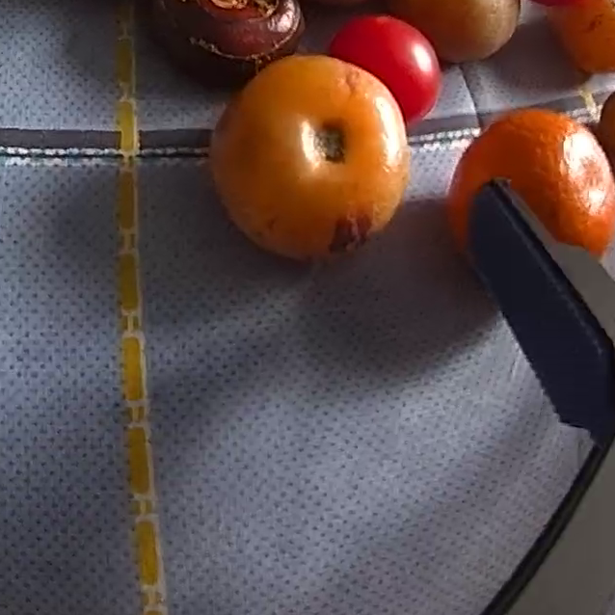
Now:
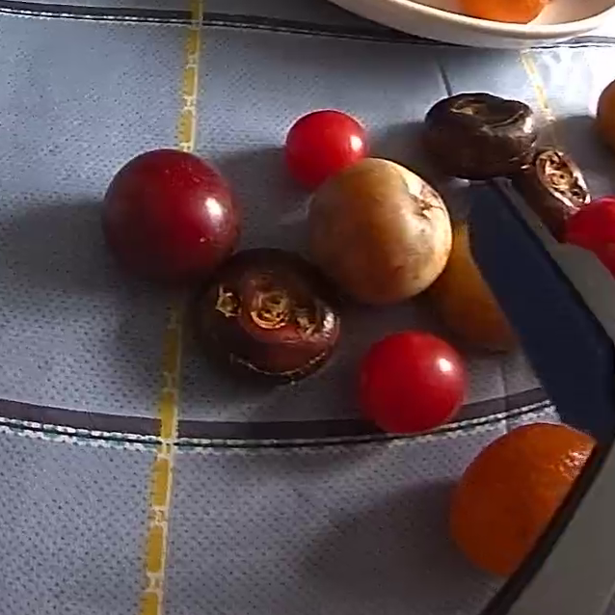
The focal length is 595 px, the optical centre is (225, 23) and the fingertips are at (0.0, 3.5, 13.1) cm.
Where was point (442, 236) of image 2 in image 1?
out of view
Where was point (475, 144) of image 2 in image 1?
out of view
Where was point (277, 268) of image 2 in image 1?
out of view
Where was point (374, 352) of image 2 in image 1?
[339, 37]
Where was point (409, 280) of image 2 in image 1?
out of view
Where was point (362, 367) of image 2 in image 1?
[329, 53]
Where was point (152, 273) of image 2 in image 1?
out of view
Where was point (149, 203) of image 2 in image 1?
out of view
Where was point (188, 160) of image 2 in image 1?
out of view
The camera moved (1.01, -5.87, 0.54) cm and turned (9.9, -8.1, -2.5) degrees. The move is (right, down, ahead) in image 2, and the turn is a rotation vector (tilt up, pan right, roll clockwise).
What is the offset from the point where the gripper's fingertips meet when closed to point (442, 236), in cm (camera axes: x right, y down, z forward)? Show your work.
Same point in image 1: out of view, so can't triangulate
Depth by eye: about 15.7 cm
Right of the camera: about 6.3 cm
Down from the camera: about 6.2 cm
From the fingertips = (right, down, depth) - fingertips = (6.3, 6.2, 15.7) - (0.0, 3.5, 13.1) = (6.3, 2.7, 2.6) cm
Between the fingers? no
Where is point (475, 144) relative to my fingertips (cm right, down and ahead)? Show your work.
Same point in image 1: out of view, so can't triangulate
Depth by eye: about 18.8 cm
Right of the camera: about 8.6 cm
Down from the camera: about 4.2 cm
From the fingertips = (right, down, depth) - fingertips = (8.6, 4.2, 18.8) - (0.0, 3.5, 13.1) = (8.6, 0.7, 5.7) cm
Between the fingers? no
